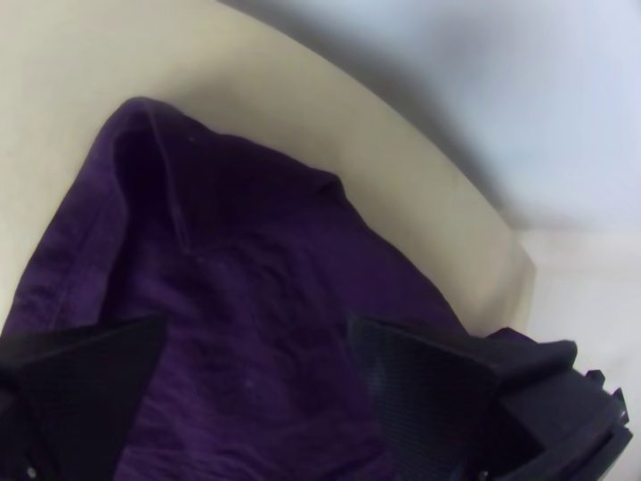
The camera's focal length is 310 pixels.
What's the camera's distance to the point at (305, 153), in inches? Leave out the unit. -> 7.5
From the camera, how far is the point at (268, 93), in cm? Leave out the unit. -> 17.4
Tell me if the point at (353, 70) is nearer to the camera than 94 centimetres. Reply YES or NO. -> YES
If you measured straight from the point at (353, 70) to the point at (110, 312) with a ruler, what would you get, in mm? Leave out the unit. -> 498
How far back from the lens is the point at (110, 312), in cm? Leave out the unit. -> 11.1
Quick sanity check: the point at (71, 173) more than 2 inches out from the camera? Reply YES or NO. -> YES
